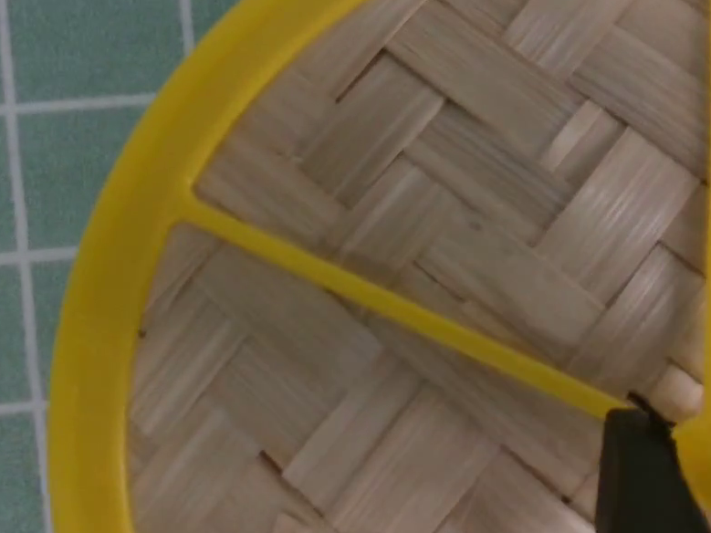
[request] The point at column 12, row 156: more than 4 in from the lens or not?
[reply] yes
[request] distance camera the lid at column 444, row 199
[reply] 6.0 in
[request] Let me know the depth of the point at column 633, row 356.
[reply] 5.8 in
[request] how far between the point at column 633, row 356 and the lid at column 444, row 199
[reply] 1.8 in
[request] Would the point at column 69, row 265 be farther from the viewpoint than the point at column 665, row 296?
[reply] yes
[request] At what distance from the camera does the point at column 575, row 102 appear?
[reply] 6.0 in
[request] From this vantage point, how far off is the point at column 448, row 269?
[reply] 6.0 in
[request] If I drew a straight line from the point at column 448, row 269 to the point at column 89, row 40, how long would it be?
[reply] 5.6 in
